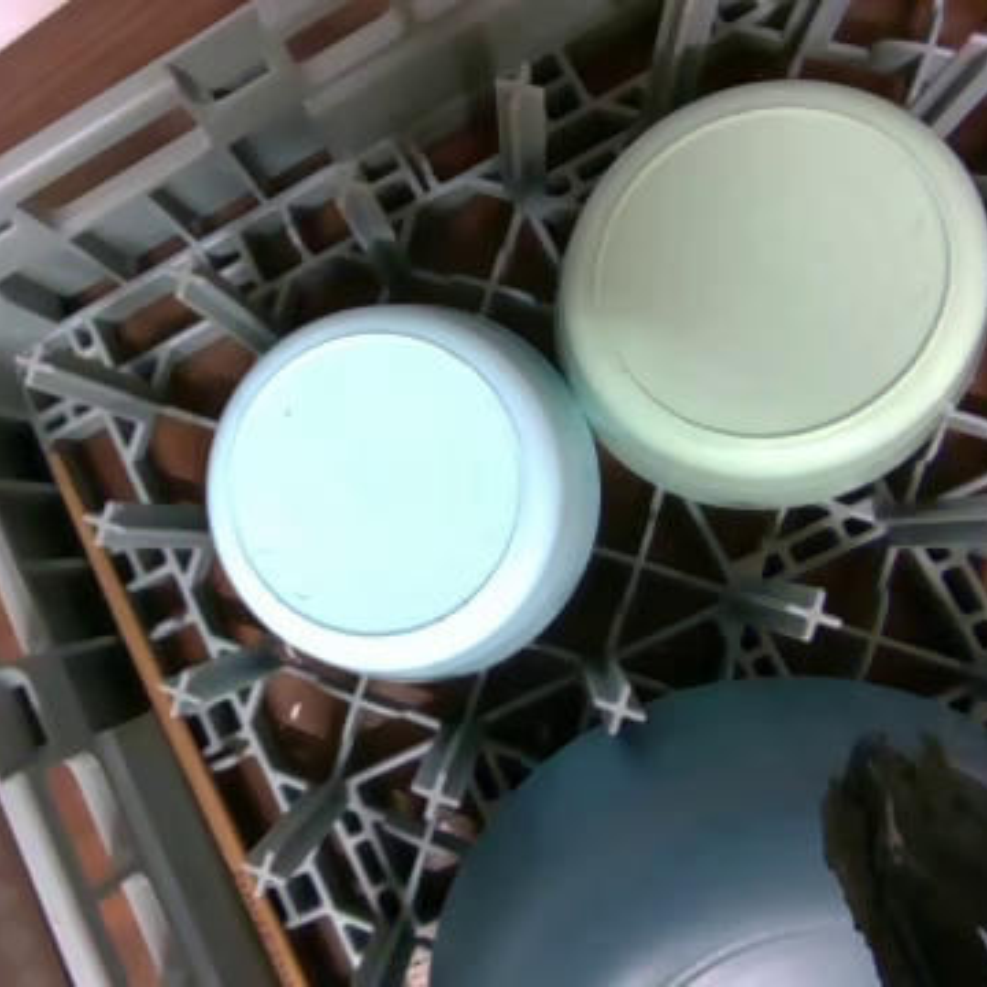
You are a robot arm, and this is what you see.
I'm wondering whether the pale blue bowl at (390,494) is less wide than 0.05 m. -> no
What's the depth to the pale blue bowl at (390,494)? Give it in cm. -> 23.4 cm
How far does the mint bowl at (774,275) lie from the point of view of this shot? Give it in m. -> 0.216 m
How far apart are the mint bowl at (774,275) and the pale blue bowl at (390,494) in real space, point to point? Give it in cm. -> 10.9 cm
